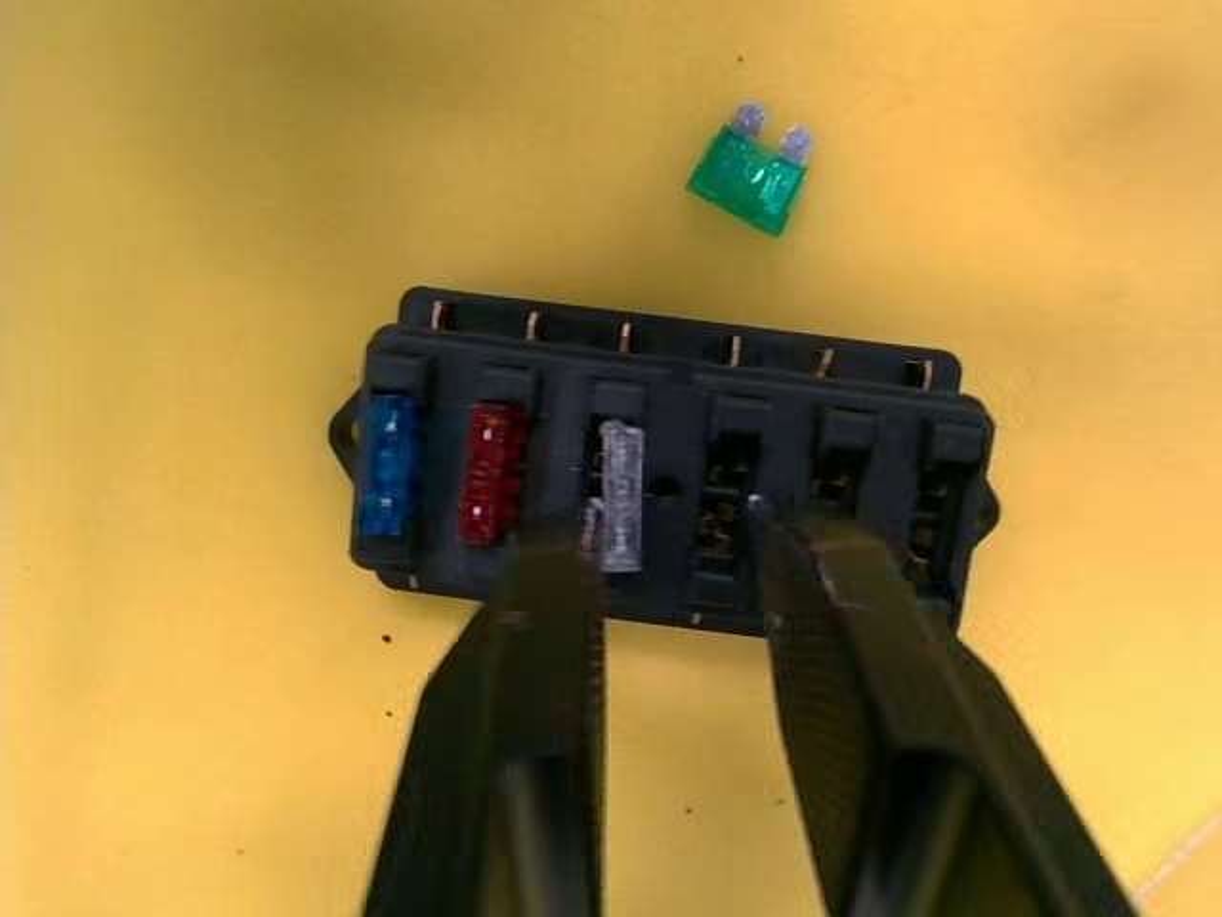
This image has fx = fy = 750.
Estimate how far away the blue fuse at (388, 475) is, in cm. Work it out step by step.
Actual span ≈ 1.9 cm
Edges: (385, 535), (393, 395)
Apparent span = √((393 − 385)² + (535 − 395)²) = 140 px
Distance from the camera = focal length × actual span / apparent span = 750 × 1.9 / 140 = 10.2 cm
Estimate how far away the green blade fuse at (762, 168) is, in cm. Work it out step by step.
Actual span ≈ 1.6 cm
Edges: (713, 144), (799, 186)
Apparent span = √((799 − 713)² + (186 − 144)²) = 96 px
Distance from the camera = focal length × actual span / apparent span = 750 × 1.6 / 96 = 12.5 cm
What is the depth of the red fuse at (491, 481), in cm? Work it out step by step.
Actual span ≈ 2.0 cm
Edges: (484, 544), (501, 404)
Apparent span = √((501 − 484)² + (544 − 404)²) = 141 px
Distance from the camera = focal length × actual span / apparent span = 750 × 2.0 / 141 = 10.6 cm
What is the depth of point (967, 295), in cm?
13.2
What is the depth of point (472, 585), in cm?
11.1
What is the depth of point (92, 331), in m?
0.124
